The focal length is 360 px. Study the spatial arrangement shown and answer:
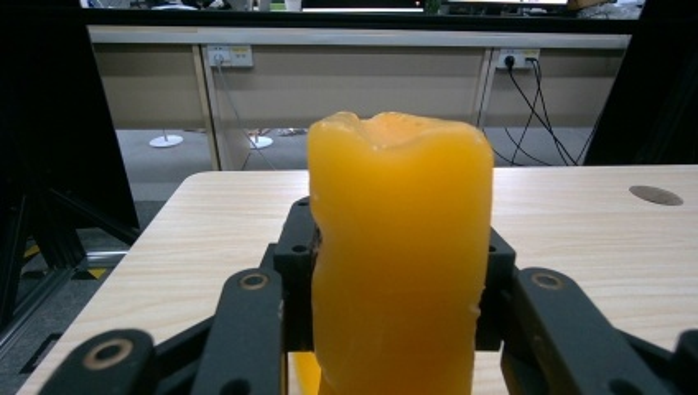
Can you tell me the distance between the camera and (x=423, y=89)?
1.41 m

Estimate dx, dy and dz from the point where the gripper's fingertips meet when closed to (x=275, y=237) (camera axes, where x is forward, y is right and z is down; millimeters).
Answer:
(214, -77, 29)

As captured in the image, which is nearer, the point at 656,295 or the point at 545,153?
the point at 656,295

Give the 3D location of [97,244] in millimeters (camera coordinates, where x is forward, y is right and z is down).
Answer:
(1244, -882, 164)

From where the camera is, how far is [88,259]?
3.922ft

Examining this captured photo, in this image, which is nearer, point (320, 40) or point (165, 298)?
point (165, 298)

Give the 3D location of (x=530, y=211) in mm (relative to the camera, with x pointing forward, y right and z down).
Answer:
(384, 196, 15)

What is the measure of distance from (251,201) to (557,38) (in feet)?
4.51

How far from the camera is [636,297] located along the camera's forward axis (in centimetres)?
27.2

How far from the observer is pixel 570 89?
1.40 metres

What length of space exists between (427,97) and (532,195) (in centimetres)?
109.5

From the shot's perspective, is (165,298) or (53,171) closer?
(165,298)

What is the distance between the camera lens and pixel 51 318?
0.99 metres

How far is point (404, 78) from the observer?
1388 mm

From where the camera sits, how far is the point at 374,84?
139.8cm

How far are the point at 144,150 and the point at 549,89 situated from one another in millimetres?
2126

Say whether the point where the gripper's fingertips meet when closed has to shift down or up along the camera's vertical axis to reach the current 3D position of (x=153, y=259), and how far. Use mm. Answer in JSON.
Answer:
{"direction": "down", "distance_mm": 44}

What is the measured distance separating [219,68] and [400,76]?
27.21 inches

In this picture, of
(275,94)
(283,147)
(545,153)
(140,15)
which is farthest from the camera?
(283,147)

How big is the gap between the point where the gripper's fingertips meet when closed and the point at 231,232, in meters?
0.25

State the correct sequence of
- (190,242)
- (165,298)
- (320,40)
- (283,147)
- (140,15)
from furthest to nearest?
(283,147) > (320,40) > (140,15) > (190,242) > (165,298)

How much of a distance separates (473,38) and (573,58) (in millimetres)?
409

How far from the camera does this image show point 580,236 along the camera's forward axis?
345 mm

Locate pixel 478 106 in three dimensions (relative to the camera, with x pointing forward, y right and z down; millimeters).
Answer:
(1448, 523, -373)

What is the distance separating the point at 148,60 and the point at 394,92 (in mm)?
932

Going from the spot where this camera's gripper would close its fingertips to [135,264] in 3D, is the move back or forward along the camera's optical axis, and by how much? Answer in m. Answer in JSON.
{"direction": "forward", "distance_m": 0.177}

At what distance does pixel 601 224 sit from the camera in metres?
0.36
